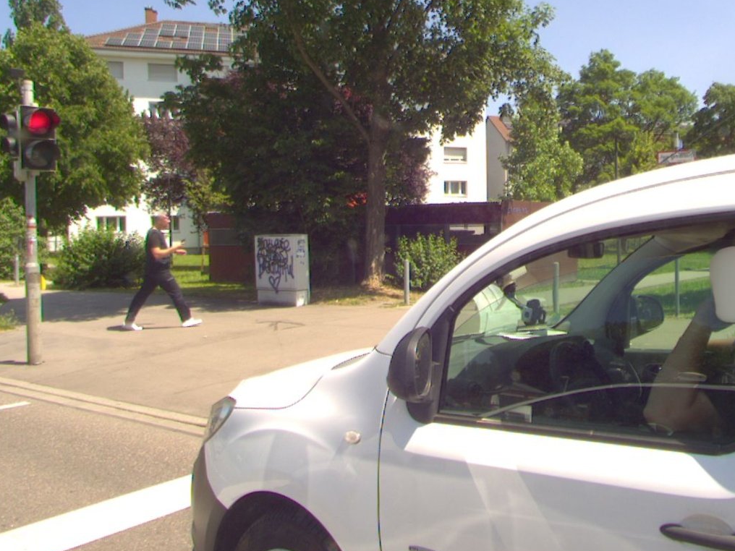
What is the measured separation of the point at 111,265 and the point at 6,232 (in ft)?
30.5

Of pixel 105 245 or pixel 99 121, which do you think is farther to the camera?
pixel 99 121

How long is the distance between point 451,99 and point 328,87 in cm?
278

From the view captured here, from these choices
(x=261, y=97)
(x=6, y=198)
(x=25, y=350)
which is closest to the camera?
(x=25, y=350)

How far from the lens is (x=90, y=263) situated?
20.6 m

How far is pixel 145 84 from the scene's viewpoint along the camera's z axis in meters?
53.1

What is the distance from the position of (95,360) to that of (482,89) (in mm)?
10042

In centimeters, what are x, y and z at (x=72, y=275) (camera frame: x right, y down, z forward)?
(-798, -2, 2075)

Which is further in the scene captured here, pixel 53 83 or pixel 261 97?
pixel 53 83

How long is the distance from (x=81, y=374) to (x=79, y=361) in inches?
34.1

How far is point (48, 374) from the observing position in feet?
28.3

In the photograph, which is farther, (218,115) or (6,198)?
(6,198)

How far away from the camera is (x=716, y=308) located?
1.78 m

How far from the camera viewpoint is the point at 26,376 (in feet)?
28.2

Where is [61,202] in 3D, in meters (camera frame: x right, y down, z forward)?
(-12.96, -3.04, 32.27)

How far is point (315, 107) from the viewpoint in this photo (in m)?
15.6

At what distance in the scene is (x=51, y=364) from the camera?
9.28 metres

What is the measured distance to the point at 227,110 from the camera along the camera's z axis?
52.0 ft

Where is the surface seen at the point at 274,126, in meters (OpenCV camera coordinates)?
(-2.02, -3.21, 16.11)

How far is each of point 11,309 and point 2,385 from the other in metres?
7.73

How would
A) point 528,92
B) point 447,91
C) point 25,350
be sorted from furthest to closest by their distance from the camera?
point 528,92 > point 447,91 > point 25,350

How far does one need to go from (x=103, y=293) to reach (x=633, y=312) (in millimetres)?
17033

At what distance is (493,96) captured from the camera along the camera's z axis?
17.0 m
